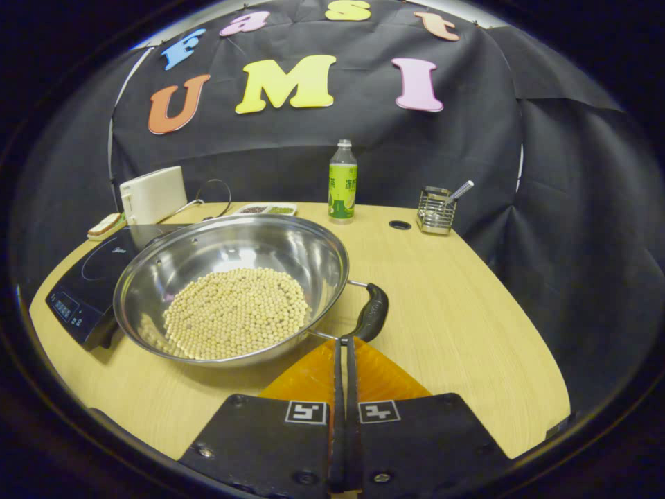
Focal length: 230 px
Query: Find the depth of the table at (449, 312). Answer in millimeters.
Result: Approx. 251 mm
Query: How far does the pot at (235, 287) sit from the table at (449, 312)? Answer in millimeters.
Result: Approx. 285 mm
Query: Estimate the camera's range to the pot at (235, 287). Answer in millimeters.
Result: Approx. 277 mm
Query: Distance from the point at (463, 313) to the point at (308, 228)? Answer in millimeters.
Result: Approx. 251 mm
